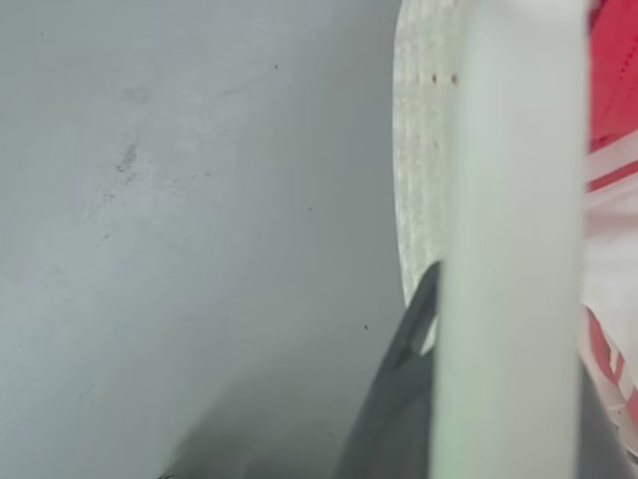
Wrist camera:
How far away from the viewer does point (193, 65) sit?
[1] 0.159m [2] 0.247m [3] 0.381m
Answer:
3
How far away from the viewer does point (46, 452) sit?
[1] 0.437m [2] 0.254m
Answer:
1
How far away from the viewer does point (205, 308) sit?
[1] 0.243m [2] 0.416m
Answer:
2
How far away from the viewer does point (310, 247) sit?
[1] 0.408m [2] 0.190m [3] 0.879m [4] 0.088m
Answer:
1
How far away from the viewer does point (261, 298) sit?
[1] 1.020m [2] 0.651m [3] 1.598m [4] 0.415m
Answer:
4
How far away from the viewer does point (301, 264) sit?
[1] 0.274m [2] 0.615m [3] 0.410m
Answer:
3
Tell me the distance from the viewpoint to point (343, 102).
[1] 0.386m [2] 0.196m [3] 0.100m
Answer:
1
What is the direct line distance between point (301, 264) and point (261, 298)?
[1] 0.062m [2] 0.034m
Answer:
2
